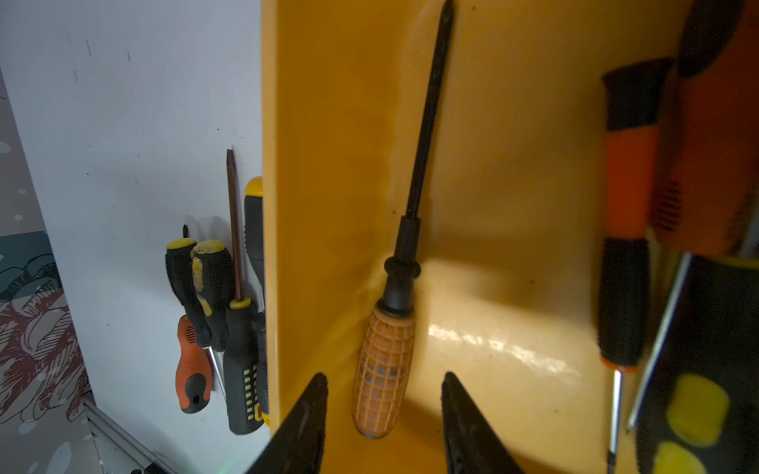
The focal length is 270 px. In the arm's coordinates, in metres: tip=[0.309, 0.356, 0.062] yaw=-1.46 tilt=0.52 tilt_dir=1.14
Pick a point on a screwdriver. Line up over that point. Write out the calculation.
Screwdriver: pixel (386, 369)
Going straight down, the gripper lands at: (406, 346)
Error right in the picture ≈ -0.007 m
Error up in the picture ≈ -0.010 m
Picture right, in the arm's axes = (cos(yaw), sin(yaw)) = (cos(-1.46), sin(-1.46)) = (0.111, -0.994)
Picture up, in the arm's axes = (-sin(yaw), cos(yaw)) = (0.994, 0.111)
Move = error right × picture right + error up × picture up = -0.007 × (0.111, -0.994) + (-0.010) × (0.994, 0.111) = (-0.011, 0.006) m
Goal = tip + move = (0.309, 0.356) + (-0.011, 0.006) = (0.298, 0.362) m
Length of the move = √((-0.011)² + 0.006²) = 0.013 m
Already lined up (within 0.02 m)? 0.013 < 0.02, so yes
